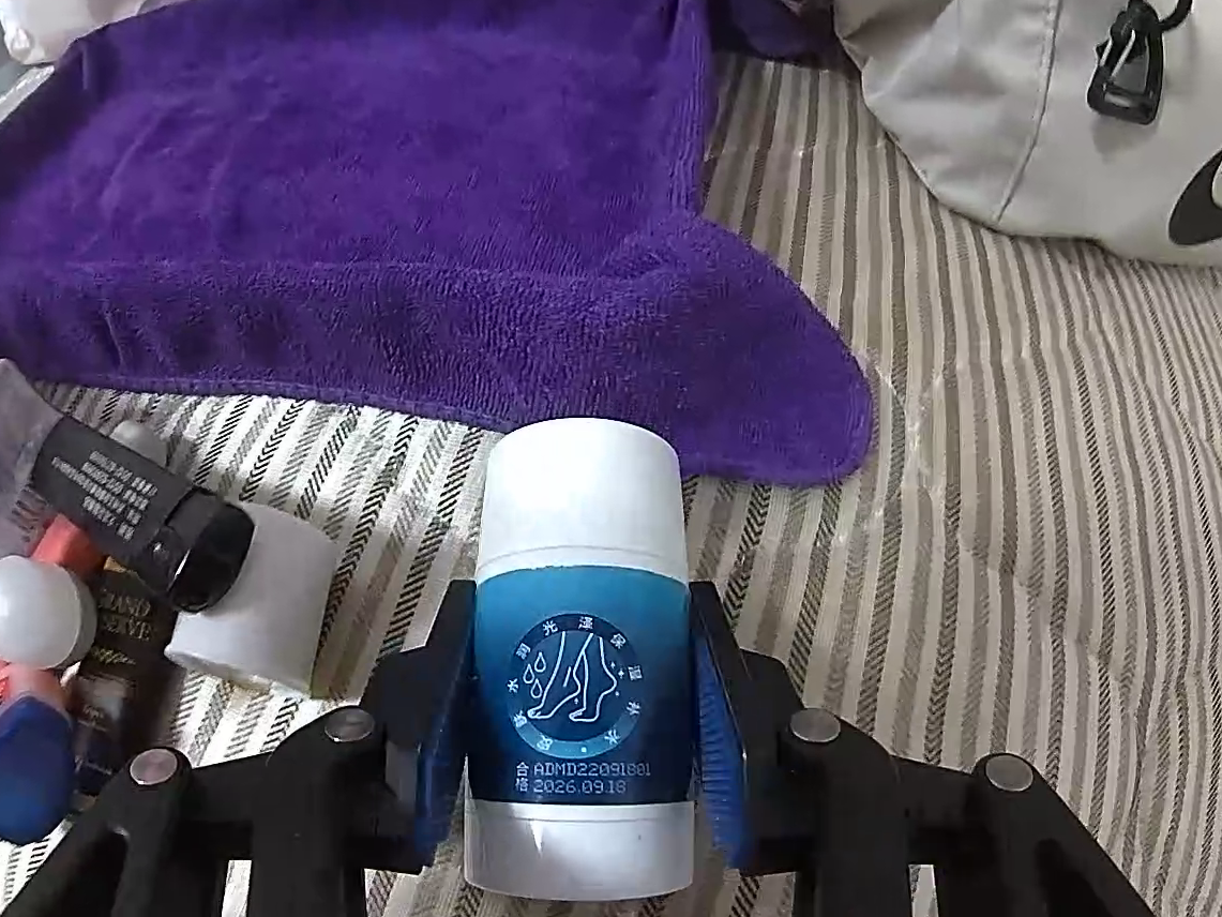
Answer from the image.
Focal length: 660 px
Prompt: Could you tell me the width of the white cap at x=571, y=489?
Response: about 3.2 cm

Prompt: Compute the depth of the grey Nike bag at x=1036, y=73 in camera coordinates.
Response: about 13.2 cm

